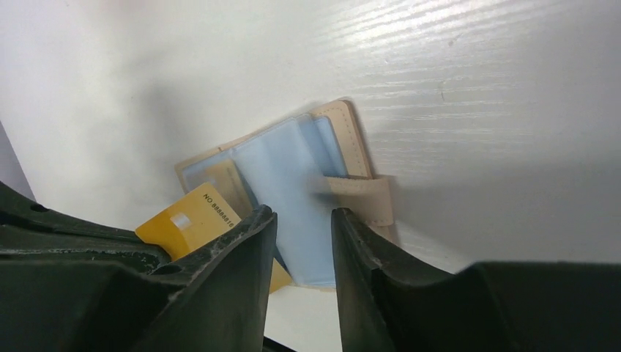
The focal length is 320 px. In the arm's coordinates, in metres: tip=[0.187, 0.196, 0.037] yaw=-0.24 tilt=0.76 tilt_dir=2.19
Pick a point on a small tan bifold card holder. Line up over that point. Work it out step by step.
Small tan bifold card holder: pixel (305, 152)
Where the gripper would land: (328, 196)
Error right in the image ≈ -0.017 m
Error up in the image ≈ 0.020 m
Image right, in the arm's axes = (cos(yaw), sin(yaw)) = (cos(-0.24), sin(-0.24)) = (0.971, -0.238)
Image up, in the arm's axes = (-sin(yaw), cos(yaw)) = (0.238, 0.971)
Move = error right × image right + error up × image up = -0.017 × (0.971, -0.238) + 0.020 × (0.238, 0.971) = (-0.012, 0.023) m
Target = tip + move = (0.187, 0.196) + (-0.012, 0.023) = (0.175, 0.219) m
Distance to move = √((-0.012)² + 0.023²) = 0.026 m
Already lined up (within 0.02 m)? 0.026 ≥ 0.02, so no
